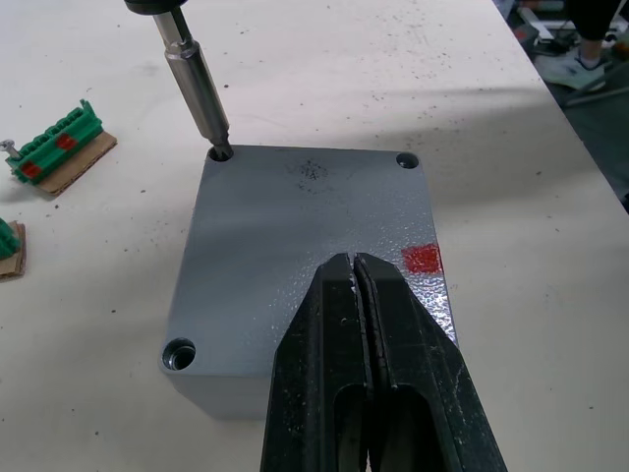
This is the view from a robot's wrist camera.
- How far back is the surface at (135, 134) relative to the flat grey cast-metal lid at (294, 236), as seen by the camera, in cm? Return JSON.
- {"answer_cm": 11}
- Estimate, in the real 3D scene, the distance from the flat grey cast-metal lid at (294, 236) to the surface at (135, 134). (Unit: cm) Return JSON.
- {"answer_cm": 15}
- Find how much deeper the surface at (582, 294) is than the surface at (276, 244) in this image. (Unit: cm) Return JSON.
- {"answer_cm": 6}
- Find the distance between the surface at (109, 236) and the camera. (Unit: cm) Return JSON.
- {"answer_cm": 18}
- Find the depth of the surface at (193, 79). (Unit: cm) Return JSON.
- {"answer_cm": 11}
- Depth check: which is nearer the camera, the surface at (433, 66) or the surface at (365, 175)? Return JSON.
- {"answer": "surface at (365, 175)"}
